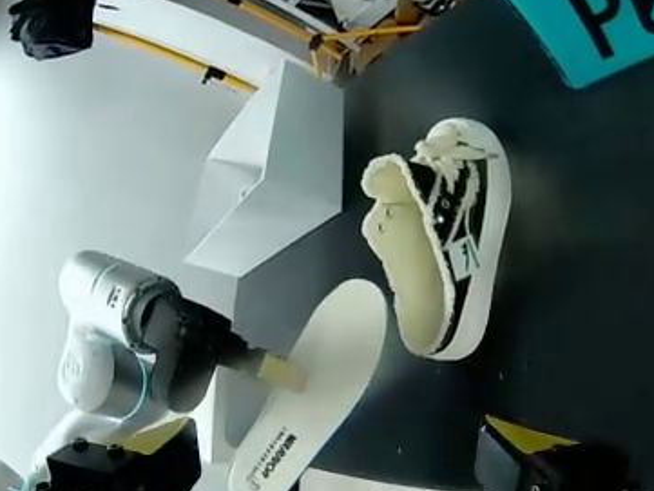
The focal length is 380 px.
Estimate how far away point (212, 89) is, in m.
1.855
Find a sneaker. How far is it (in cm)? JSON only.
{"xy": [437, 221], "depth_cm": 30.6}
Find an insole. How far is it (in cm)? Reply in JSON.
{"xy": [336, 350], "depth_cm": 32.6}
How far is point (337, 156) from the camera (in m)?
0.621
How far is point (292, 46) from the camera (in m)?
2.054
